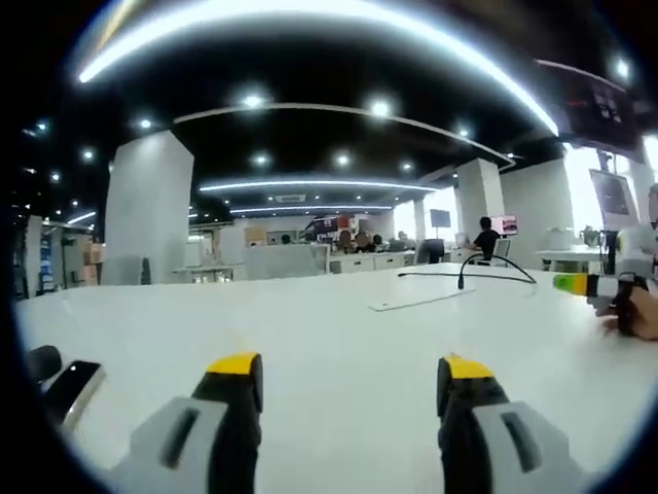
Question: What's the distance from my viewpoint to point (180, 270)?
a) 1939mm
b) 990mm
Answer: a

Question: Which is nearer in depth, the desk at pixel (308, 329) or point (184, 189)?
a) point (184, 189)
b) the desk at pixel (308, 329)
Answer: b

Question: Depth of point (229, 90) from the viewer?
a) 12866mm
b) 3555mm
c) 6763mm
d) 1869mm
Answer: d

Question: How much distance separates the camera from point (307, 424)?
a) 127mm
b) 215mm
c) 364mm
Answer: a

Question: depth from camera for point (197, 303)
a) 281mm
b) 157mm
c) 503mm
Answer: c

